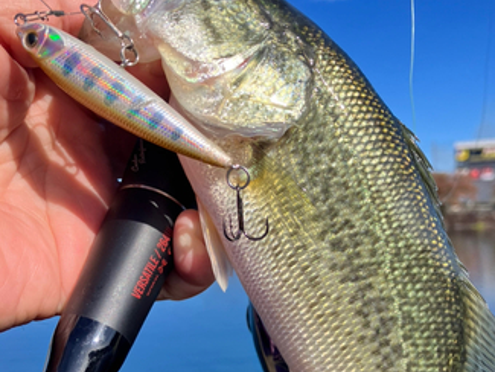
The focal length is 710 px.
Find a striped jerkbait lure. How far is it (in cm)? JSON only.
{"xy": [114, 93], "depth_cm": 24.5}
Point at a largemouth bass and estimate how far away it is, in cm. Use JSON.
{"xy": [343, 261], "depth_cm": 27.4}
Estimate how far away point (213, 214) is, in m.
0.283
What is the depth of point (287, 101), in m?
0.278
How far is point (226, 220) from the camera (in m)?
0.280
